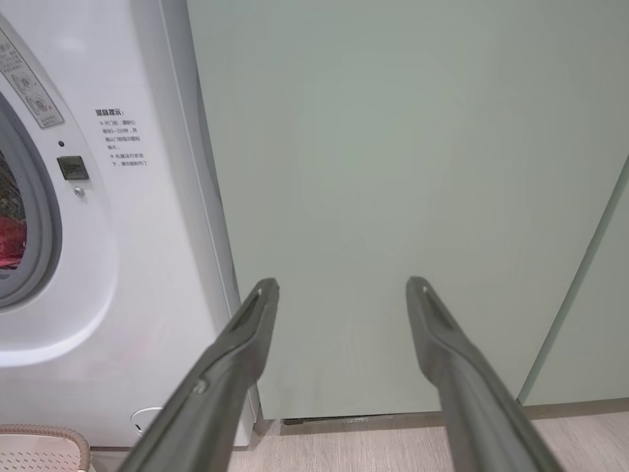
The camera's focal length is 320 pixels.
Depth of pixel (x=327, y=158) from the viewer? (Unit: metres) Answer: ~0.316 metres
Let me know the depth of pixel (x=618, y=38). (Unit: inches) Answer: ~10.4 inches
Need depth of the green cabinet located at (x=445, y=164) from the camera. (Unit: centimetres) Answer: ~31.7 centimetres
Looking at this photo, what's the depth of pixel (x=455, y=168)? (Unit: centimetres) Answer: ~31.9 centimetres
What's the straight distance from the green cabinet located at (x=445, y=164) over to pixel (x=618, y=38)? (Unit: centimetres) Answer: ~18.0 centimetres
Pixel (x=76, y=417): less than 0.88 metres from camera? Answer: Yes
